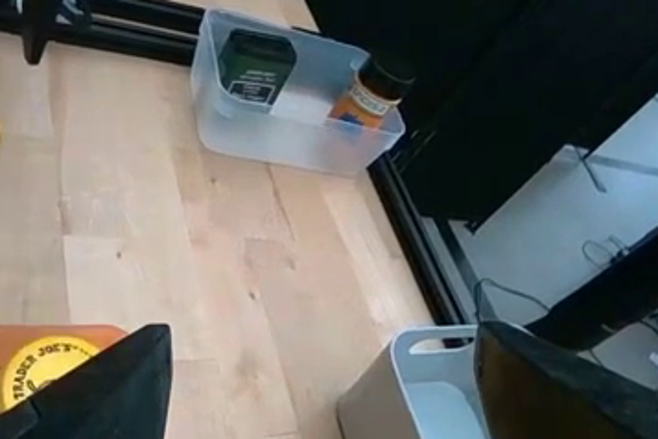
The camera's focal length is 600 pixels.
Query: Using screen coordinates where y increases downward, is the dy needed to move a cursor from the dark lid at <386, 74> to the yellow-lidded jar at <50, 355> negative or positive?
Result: Positive.
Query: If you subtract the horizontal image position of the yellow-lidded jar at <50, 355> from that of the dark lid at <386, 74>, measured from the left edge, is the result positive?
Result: Yes.
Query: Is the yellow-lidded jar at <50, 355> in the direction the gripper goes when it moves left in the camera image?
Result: Yes.
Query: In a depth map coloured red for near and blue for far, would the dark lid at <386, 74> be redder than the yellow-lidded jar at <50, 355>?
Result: No.
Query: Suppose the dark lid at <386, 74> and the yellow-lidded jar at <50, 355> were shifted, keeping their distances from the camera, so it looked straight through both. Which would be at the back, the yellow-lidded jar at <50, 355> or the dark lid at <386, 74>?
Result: The dark lid.
